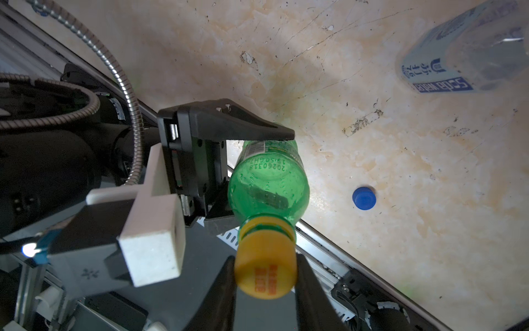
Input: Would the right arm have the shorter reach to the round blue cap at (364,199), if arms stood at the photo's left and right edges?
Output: yes
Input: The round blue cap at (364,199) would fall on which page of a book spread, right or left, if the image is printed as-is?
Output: right
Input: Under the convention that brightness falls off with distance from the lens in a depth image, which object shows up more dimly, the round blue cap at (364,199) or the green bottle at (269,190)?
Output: the round blue cap
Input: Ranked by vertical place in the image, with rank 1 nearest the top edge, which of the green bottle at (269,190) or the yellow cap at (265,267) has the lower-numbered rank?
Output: the green bottle
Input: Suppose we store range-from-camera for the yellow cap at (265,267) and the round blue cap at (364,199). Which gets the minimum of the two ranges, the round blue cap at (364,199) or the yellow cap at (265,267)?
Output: the yellow cap
